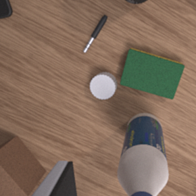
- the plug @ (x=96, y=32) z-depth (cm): 37.3
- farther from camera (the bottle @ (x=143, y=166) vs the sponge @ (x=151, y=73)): sponge
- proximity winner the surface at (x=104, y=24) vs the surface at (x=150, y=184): surface at (x=150, y=184)
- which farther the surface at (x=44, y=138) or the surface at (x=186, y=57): surface at (x=44, y=138)
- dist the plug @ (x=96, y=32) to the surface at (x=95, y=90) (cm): 9.6
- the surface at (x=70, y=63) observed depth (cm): 40.9
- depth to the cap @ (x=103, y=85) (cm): 38.0
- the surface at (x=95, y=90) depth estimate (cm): 38.6
